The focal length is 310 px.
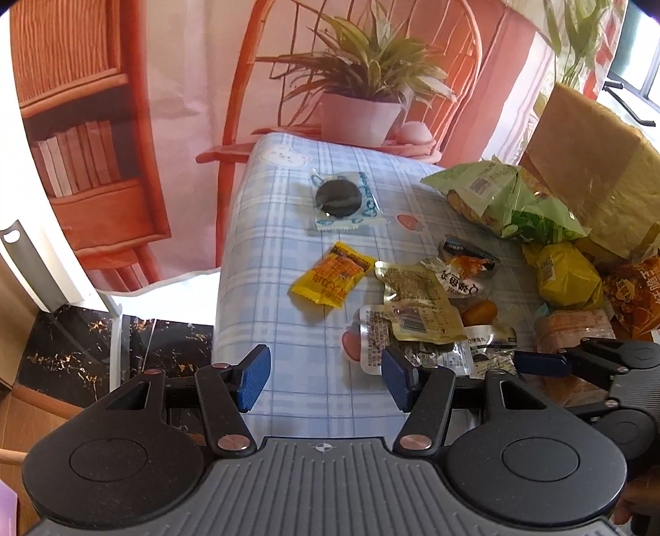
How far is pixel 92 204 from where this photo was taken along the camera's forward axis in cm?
36.5

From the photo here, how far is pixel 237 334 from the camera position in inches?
8.09

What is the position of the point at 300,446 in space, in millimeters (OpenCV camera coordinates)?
(-5, 37, 61)

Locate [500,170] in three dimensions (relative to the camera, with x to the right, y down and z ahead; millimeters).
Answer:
(175, -107, 258)

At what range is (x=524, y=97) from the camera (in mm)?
465

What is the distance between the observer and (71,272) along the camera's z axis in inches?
22.65

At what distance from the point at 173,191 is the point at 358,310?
0.35 m

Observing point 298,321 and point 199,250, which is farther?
point 199,250

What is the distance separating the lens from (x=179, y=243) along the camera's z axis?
0.50m

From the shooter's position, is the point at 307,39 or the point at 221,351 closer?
the point at 221,351

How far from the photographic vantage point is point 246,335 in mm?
203

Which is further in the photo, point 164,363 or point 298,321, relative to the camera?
point 164,363

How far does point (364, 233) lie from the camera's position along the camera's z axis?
0.940ft

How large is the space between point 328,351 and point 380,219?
15.6cm

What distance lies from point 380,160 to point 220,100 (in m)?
0.23

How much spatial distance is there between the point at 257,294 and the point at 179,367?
58.8cm

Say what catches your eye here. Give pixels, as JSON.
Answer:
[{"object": "clear printed pouch", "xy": [371, 334]}]

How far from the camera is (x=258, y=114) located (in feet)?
1.28
